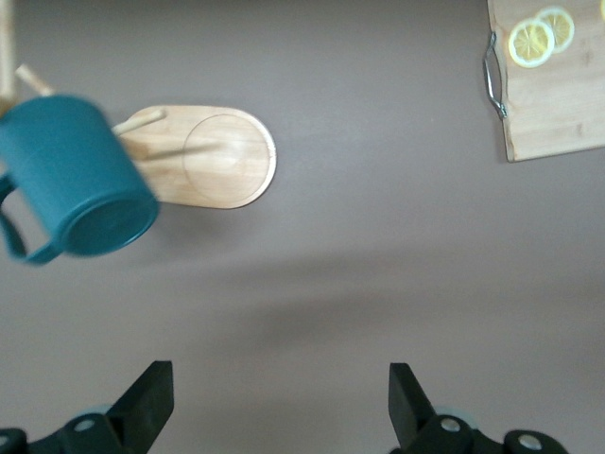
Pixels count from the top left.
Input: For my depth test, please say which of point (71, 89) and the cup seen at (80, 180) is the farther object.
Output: point (71, 89)
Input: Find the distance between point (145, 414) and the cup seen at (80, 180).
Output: 18.2 centimeters
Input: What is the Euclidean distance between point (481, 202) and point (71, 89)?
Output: 59.4 centimeters
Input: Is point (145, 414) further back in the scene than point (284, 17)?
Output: no
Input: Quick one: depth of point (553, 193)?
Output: 52.2 centimeters
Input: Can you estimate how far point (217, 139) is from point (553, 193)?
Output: 48.2 centimeters
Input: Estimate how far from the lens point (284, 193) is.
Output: 51.6 centimeters
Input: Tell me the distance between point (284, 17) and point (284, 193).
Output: 23.8 centimeters
